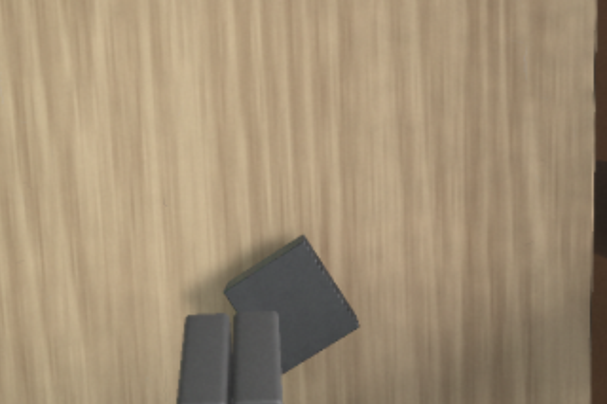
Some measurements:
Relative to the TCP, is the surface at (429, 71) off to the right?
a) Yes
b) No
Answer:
a
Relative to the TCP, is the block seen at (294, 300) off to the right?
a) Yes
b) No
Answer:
a
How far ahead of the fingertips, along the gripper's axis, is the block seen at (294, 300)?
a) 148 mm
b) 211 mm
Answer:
b
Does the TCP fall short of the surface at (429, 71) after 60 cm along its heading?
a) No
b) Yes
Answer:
a
